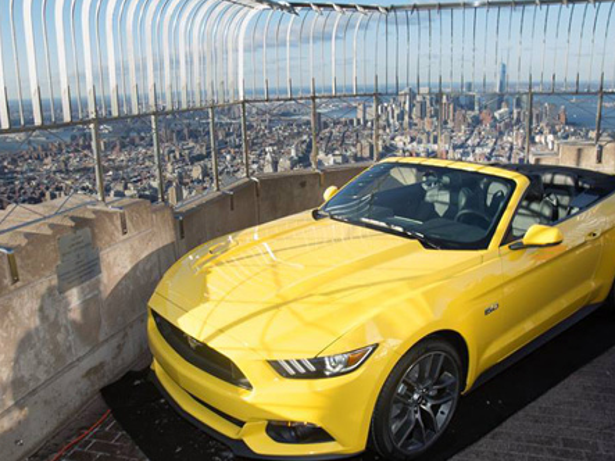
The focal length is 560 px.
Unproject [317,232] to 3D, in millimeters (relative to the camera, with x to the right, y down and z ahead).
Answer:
(78, 14, 4288)

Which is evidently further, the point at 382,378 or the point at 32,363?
the point at 32,363

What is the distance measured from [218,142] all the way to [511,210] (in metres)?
3.84

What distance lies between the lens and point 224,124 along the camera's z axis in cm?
678

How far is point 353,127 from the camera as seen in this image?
8561 mm

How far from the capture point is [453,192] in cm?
428

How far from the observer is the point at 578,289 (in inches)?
176

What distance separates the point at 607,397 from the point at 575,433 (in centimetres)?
59

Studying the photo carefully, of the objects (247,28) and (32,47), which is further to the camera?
(247,28)

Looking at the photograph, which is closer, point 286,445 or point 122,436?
point 286,445

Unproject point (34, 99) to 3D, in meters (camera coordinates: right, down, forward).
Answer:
(-1.94, -0.94, 4.09)

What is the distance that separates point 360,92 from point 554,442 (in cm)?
589

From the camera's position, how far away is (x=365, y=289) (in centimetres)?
324

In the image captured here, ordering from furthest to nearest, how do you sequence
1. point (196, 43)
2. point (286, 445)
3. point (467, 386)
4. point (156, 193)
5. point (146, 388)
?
1. point (196, 43)
2. point (156, 193)
3. point (146, 388)
4. point (467, 386)
5. point (286, 445)

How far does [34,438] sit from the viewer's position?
3740mm

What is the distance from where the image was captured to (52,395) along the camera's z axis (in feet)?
12.8

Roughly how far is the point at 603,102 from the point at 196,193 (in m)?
5.70

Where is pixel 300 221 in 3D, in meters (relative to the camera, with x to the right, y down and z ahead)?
(-0.05, -0.08, 4.68)

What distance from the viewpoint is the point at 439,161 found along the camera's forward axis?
4707 mm

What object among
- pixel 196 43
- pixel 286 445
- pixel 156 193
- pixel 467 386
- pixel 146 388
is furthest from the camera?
pixel 196 43

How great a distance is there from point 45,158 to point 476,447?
366 cm

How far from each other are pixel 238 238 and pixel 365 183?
4.08 feet

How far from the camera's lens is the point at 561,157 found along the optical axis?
7.76 metres
